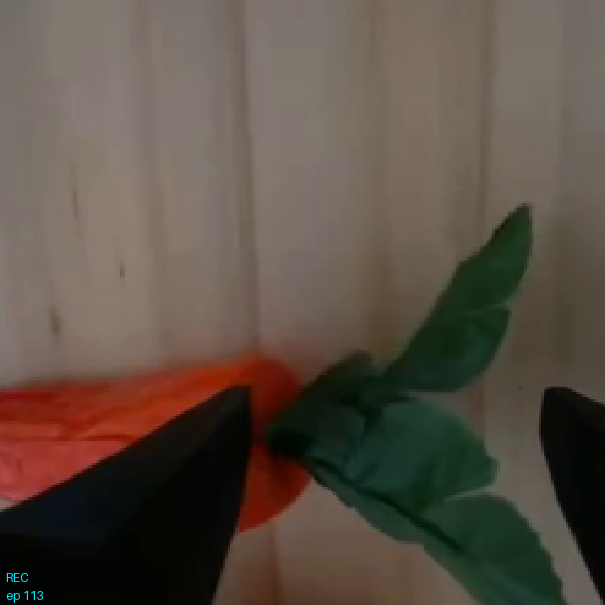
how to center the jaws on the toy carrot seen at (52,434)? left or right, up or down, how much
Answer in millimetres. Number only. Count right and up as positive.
-76, -11
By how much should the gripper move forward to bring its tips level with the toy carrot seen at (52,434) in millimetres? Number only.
10
